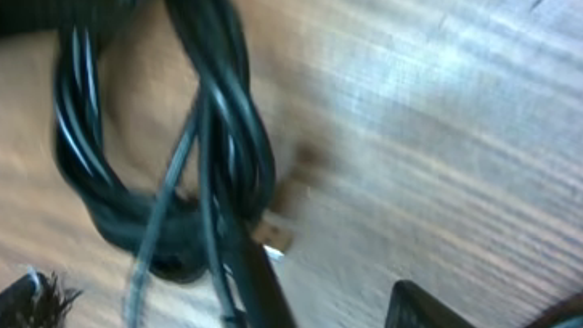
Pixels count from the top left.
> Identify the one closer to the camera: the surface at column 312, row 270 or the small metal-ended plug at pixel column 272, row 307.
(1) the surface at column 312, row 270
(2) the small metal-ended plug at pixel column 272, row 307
(2)
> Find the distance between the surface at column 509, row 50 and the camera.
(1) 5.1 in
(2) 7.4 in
(2)
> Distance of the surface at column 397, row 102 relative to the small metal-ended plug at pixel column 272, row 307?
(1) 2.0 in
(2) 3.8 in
(2)
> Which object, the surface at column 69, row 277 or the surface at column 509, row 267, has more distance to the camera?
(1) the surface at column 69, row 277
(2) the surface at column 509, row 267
(1)
